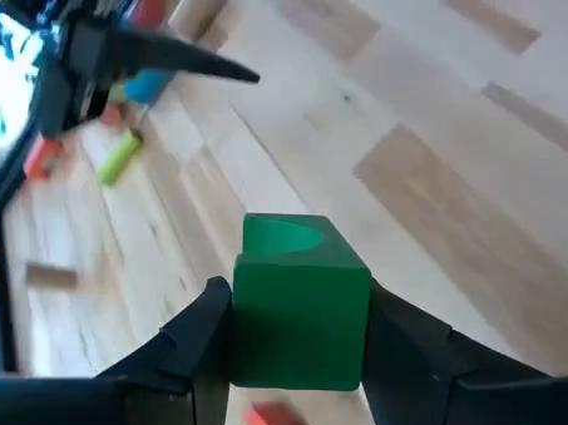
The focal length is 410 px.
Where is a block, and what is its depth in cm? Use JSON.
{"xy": [302, 275], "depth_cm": 8.6}
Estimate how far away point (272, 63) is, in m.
0.375
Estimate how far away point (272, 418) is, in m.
0.267
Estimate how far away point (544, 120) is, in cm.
22.5
